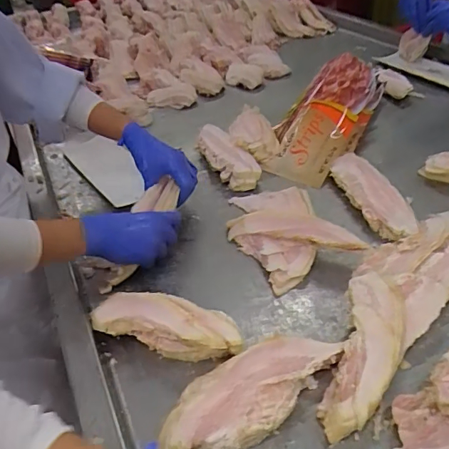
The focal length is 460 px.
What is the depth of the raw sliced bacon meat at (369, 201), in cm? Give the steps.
Endpoints: (342, 155), (407, 236)
Actual size ≈ 16.8 cm
Size in pixels = √((407 - 342)² + (236 - 155)²) = 104 px
Depth = focal length × actual size / size in pixels = 460 × 16.8 / 104 = 74.3 cm
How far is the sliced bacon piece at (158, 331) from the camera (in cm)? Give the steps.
Endpoints: (101, 302), (239, 350)
Actual size ≈ 17.3 cm
Size in pixels = √((239 - 101)² + (350 - 302)²) = 146 px
Depth = focal length × actual size / size in pixels = 460 × 17.3 / 146 = 54.5 cm
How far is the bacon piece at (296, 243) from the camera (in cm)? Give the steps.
Endpoints: (230, 198), (301, 282)
Actual size ≈ 16.5 cm
Size in pixels = √((301 - 230)² + (282 - 198)²) = 110 px
Depth = focal length × actual size / size in pixels = 460 × 16.5 / 110 = 69.0 cm
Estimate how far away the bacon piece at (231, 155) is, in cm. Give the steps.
Endpoints: (198, 134), (256, 186)
Actual size ≈ 14.5 cm
Size in pixels = √((256 - 198)² + (186 - 134)²) = 78 px
Depth = focal length × actual size / size in pixels = 460 × 14.5 / 78 = 85.5 cm
